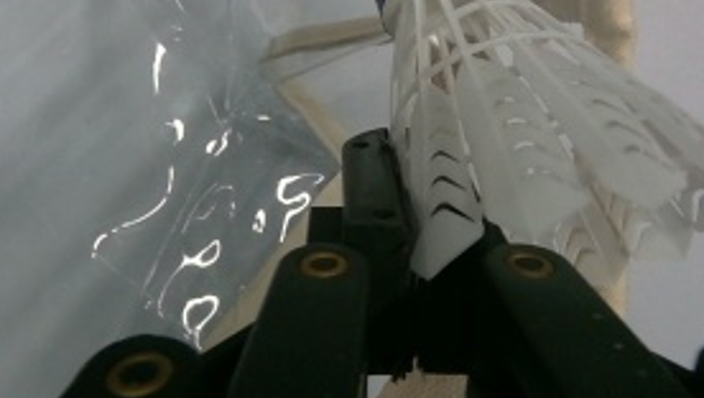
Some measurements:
Going by depth from the camera, is point x=292, y=289 the nearer one relative to point x=266, y=21? Write 1 for yes and 0 for no. -> 1
How far away does point x=659, y=289 sit from the point where this was shot (cm)? -> about 26 cm
Compute the norm of the vector from point x=659, y=289 to point x=190, y=162. I need it in cm. -> about 23 cm
How much more distant from the viewpoint is point x=702, y=72 than point x=49, y=376 (cm)? -> about 5 cm
i need the depth for point x=95, y=154
I need it in cm. -> about 25 cm
